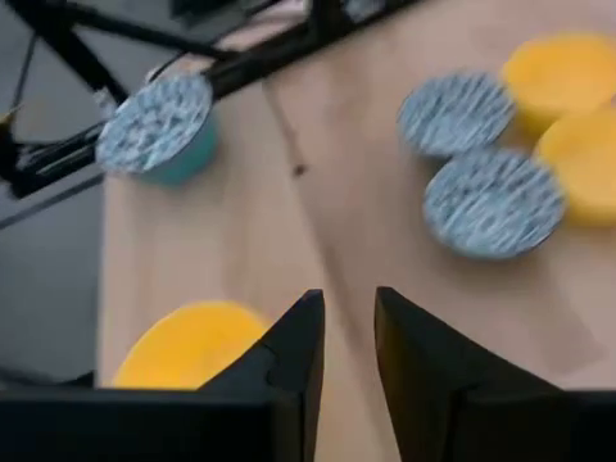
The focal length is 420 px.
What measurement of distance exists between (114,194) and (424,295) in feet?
1.111

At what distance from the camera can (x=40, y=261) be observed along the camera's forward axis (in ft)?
5.677

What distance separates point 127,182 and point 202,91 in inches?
5.28

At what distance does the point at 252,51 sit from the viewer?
70.5 cm

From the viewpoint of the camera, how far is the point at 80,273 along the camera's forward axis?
5.276ft

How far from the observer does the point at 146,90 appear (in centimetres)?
40.9

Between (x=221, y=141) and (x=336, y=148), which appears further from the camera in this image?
(x=336, y=148)

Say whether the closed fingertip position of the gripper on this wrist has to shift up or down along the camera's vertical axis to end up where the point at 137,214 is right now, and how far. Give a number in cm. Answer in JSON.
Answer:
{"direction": "up", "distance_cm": 3.5}

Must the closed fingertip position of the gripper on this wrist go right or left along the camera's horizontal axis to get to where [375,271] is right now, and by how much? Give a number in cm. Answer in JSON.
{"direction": "right", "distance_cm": 6.4}

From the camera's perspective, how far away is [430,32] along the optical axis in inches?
24.11

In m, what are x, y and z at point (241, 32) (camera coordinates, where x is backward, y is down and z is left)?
(-0.786, -0.377, 0.126)

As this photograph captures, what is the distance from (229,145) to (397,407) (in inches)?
14.16

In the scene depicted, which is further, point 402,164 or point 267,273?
point 402,164

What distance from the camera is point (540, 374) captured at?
0.355m

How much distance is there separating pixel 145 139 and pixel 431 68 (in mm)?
400

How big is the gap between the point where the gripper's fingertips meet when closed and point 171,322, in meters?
0.206

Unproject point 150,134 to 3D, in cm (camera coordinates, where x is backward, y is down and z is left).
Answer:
(-38.6, -9.1, 14.7)

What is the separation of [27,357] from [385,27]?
1.600 m

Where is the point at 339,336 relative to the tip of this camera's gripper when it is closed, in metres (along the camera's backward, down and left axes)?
(-0.167, 0.052, -0.011)

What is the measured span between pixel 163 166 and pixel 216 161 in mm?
61

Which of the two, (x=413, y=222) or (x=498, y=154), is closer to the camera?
(x=498, y=154)

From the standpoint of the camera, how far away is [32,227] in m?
1.866

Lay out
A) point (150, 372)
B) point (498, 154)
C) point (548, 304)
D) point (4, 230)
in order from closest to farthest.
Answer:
1. point (150, 372)
2. point (548, 304)
3. point (498, 154)
4. point (4, 230)

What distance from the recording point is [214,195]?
382 millimetres

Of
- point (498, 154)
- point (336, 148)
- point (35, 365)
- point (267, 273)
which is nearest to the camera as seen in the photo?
point (267, 273)

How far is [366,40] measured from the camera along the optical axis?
654 millimetres

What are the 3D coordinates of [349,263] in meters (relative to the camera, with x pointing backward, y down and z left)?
(-0.470, 0.037, -0.047)
